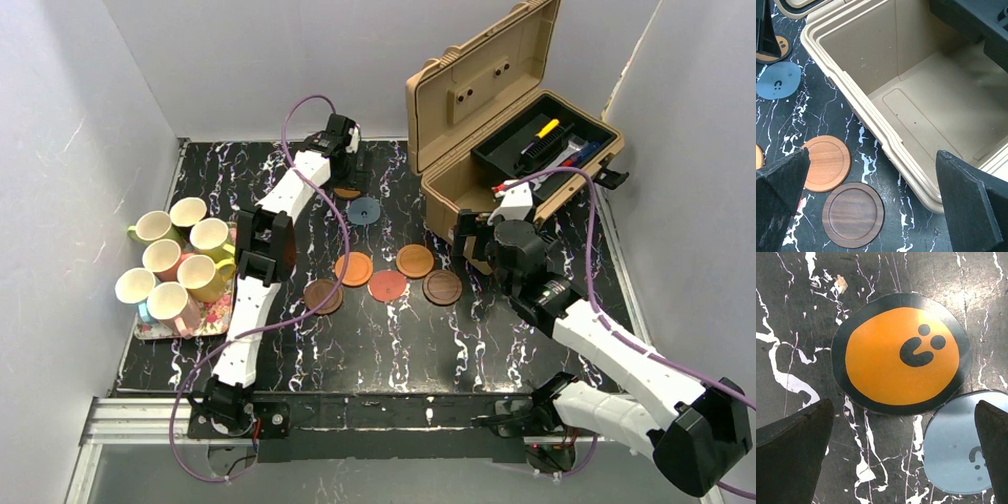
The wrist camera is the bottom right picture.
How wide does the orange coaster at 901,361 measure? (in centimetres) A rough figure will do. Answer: About 9 centimetres
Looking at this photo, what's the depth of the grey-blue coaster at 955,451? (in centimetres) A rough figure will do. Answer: About 18 centimetres
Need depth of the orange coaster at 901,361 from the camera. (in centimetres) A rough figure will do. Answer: About 16 centimetres
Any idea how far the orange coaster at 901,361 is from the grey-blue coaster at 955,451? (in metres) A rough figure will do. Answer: About 0.08 metres
